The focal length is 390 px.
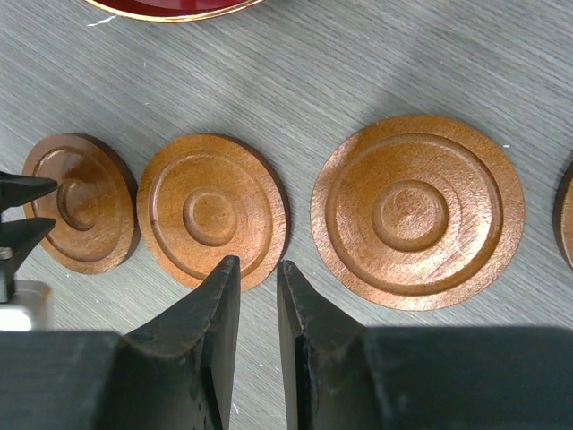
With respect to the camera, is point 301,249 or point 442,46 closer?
point 442,46

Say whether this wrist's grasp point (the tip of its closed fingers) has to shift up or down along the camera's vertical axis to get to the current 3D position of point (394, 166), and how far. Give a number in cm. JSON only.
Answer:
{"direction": "up", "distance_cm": 4.6}

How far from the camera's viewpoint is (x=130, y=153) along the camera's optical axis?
10.61 inches

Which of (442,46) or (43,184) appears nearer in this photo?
(442,46)

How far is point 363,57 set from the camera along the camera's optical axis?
211 millimetres

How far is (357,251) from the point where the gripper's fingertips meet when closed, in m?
0.095

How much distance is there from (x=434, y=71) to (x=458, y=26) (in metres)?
0.022

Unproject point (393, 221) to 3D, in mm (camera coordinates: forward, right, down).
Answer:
(222, 60, 4)

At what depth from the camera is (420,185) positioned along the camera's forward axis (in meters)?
0.212

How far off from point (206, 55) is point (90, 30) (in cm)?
8.9

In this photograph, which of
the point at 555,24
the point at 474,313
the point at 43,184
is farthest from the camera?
the point at 43,184

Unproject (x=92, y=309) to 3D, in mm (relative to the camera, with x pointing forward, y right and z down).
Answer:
(321, -166, 81)

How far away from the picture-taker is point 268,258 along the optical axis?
9.72 inches

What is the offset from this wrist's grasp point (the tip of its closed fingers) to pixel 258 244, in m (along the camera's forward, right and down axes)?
(0.099, -0.007, -0.001)

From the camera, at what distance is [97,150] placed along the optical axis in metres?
0.265

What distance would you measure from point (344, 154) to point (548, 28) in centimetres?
10.8

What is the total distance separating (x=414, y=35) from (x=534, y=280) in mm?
145

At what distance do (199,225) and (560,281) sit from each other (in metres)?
0.213

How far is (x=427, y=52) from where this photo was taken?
20.1 centimetres

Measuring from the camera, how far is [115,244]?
28.1cm

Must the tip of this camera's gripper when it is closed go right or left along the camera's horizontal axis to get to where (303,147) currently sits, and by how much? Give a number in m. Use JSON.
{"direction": "right", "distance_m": 0.022}

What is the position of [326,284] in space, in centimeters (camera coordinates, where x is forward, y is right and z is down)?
(25.1, 2.5, 4.5)

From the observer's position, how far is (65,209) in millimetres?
291

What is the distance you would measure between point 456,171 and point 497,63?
0.180 ft

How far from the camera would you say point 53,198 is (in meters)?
0.290

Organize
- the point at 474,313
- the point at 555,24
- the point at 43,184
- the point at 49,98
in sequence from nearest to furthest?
the point at 555,24 → the point at 474,313 → the point at 43,184 → the point at 49,98

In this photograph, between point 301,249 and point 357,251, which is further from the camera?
point 301,249
